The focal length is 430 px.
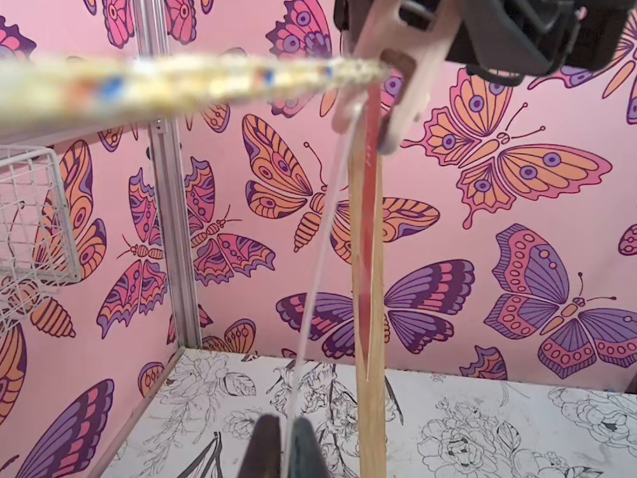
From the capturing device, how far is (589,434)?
59.4cm

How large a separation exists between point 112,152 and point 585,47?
581mm

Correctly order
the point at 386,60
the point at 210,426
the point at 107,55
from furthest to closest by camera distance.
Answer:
the point at 210,426 → the point at 107,55 → the point at 386,60

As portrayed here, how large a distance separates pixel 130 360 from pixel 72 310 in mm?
155

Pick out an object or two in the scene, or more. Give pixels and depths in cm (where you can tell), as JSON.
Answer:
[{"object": "string", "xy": [27, 102]}, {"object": "clothespeg", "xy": [400, 41], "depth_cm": 11.0}]

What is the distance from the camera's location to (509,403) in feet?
2.111

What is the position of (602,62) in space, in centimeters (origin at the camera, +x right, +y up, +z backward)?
(9.6, 5.7, -14.9)

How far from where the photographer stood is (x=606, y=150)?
60.0 cm

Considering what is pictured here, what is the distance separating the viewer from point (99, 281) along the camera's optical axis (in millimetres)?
570

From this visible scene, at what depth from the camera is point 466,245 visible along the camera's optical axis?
0.681 m

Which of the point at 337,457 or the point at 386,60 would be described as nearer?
the point at 386,60

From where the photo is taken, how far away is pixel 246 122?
2.176 feet

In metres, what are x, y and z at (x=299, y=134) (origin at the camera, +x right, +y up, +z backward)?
(-0.033, 0.154, -0.657)

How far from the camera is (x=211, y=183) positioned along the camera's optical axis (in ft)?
2.337

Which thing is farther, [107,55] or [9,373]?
[107,55]

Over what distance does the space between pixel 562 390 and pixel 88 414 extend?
656 millimetres

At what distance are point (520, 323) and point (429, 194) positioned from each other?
9.61 inches

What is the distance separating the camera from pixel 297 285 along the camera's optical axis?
2.481 feet
